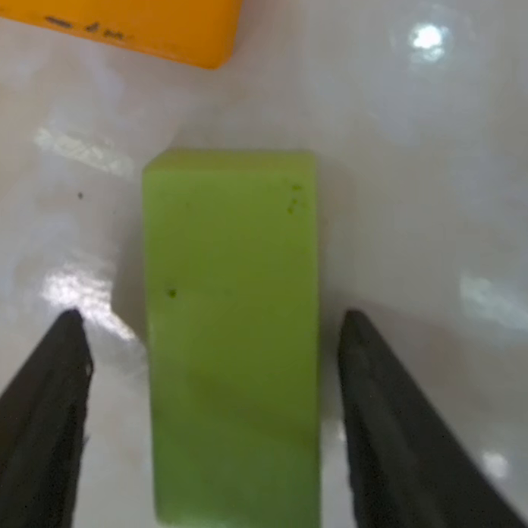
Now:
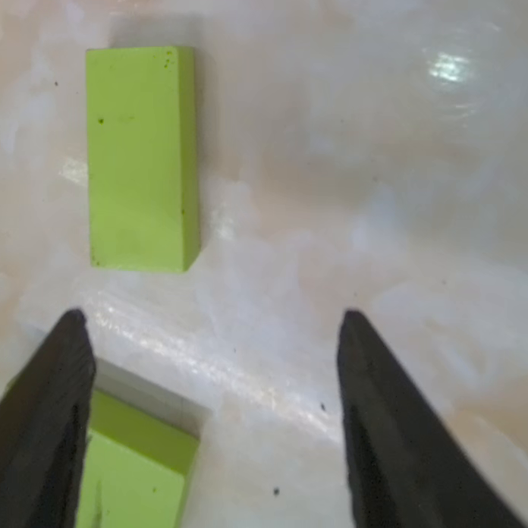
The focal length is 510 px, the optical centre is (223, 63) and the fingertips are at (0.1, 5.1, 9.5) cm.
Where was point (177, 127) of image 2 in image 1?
[311, 314]
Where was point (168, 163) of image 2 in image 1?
[292, 372]
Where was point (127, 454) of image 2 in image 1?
out of view
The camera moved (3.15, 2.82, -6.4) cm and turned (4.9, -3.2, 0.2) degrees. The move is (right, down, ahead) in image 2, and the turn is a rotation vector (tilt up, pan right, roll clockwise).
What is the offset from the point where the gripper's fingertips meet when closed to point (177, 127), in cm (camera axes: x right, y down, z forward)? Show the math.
In image 1: (311, 314)
Lens distortion: small
Without the rotation = (311, 314) rotated by (-4.9, 3.2, -0.2) degrees = (347, 374)
Disparity in y = 374 - 127 = 247 px
Pixels from centre = 374 - 63 = 311 px
Depth = (focal length * move down - pixels from centre * move ahead) / disparity = (510 * 2.82 - 311 * (-6.4)) / 247 = (1438.2 - (-1990.4)) / 247 = 3428.6 / 247 = 13.9 cm
Right of the camera ~ -1.3 cm
Down from the camera ~ 1.6 cm
Offset = (right, down, depth) - fingertips = (-1.3, 1.6, 13.9) - (0.1, 5.1, 9.5) = (-1.4, -3.5, 4.4) cm
Between the fingers? no
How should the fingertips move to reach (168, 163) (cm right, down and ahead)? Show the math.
In image 1: (292, 372)
Lens distortion: small
Without the rotation = (292, 372) rotated by (-4.9, 3.2, -0.2) degrees = (327, 438)
Disparity in y = 438 - 163 = 275 px
Pixels from centre = 438 - 63 = 375 px
Depth = (focal length * move down - pixels from centre * move ahead) / disparity = (510 * 2.82 - 375 * (-6.4)) / 275 = (1438.2 - (-2400)) / 275 = 3838.2 / 275 = 14.0 cm
Right of the camera = (x - centre x) * depth / focal length = (168 - 223) * 14.0 / 510 = -1.5 cm
Down from the camera = (y - centre y) * depth / focal length = (163 - 63) * 14.0 / 510 = 2.7 cm
Offset = (right, down, depth) - fingertips = (-1.5, 2.7, 14.0) - (0.1, 5.1, 9.5) = (-1.6, -2.4, 4.5) cm
Between the fingers? no
